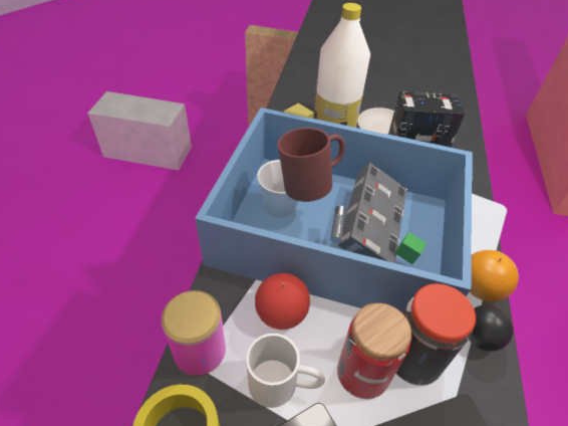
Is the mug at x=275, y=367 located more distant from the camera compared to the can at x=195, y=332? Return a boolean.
True
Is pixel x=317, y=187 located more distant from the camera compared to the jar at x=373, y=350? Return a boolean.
True
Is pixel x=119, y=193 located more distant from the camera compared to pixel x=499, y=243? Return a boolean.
True
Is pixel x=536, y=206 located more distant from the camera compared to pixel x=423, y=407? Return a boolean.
True
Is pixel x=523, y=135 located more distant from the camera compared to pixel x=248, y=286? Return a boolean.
True
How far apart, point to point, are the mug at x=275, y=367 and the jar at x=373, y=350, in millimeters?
178
